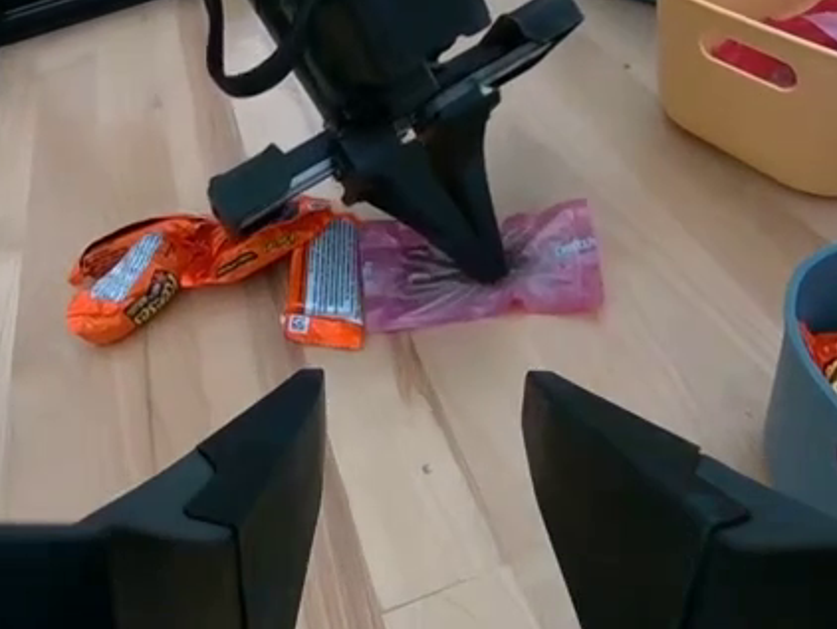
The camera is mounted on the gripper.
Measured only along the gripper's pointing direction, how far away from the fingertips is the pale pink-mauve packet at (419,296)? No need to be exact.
18 cm from the fingertips.

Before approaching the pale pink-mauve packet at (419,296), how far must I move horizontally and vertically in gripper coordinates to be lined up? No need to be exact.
It's 1 cm right and 6 cm down.

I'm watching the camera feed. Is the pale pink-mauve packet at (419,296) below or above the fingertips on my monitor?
In the image, the pale pink-mauve packet at (419,296) is above the fingertips.

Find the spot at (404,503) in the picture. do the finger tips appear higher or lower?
In the picture, the finger tips appear higher than the spot at (404,503).

